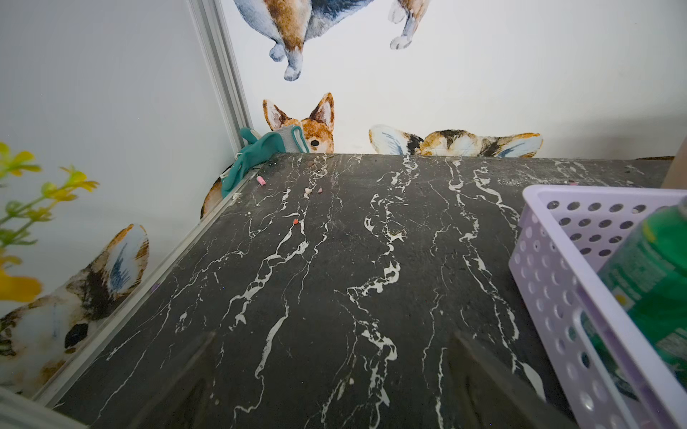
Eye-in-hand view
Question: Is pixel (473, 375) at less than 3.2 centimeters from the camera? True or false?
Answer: false

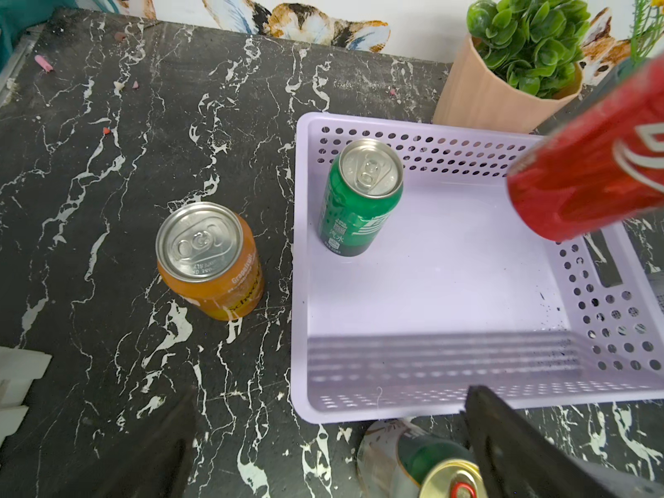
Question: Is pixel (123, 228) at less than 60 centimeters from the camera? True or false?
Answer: true

